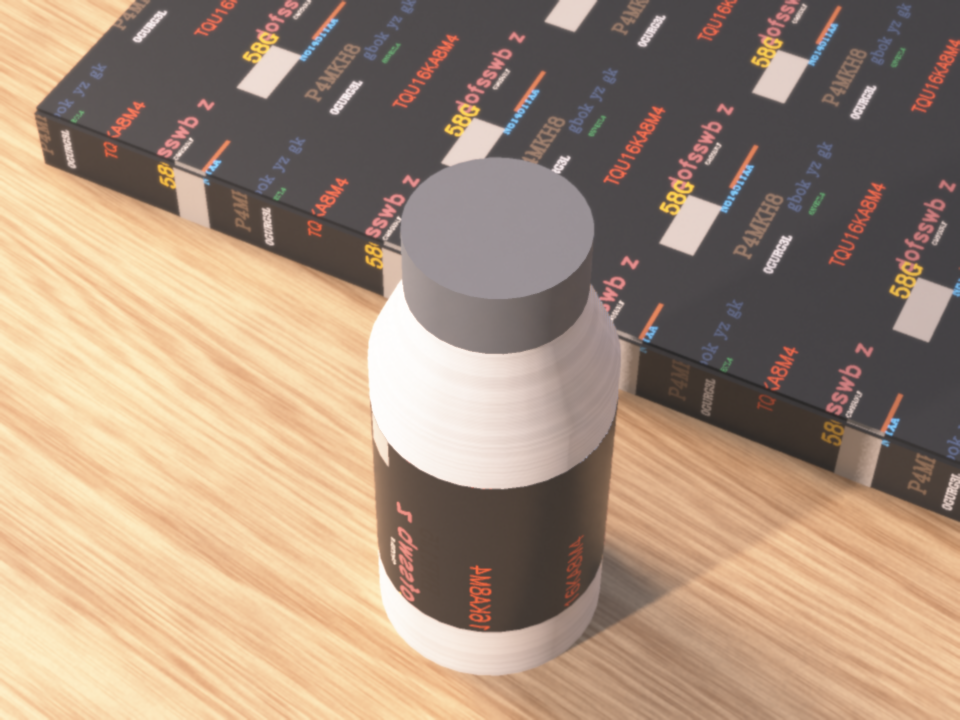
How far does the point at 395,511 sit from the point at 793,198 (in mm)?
130

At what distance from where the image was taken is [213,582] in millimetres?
397

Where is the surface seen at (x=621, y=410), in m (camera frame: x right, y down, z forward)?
(0.029, 0.010, 0.424)

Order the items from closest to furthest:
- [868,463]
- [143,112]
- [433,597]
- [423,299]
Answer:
[423,299] → [433,597] → [868,463] → [143,112]

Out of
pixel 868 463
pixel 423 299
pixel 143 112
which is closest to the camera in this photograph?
pixel 423 299

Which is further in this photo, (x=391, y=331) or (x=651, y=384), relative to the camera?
(x=651, y=384)

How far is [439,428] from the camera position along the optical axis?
0.331 metres

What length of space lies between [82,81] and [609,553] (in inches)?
6.37

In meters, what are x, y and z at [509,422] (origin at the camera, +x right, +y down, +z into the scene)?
(0.005, 0.010, 0.329)

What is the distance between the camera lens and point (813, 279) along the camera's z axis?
16.73 inches

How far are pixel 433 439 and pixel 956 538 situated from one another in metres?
0.125

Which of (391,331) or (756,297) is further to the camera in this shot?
(756,297)

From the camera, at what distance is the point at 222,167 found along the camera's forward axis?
44.4 cm

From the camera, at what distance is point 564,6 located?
478 millimetres

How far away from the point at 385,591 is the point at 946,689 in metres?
0.105

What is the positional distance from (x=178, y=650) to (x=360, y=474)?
5.2 centimetres

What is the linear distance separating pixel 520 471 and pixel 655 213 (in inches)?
4.56

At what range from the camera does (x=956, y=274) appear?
1.398 ft

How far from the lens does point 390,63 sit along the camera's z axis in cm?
46.5

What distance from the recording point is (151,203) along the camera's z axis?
45.9 cm

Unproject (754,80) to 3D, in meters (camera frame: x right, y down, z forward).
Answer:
(0.061, -0.062, 0.463)

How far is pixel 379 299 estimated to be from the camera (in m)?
0.443

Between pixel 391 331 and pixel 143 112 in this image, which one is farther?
pixel 143 112
